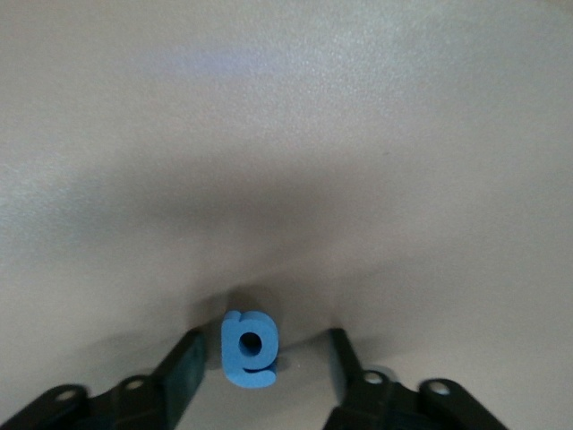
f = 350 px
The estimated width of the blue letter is 2.3 cm.
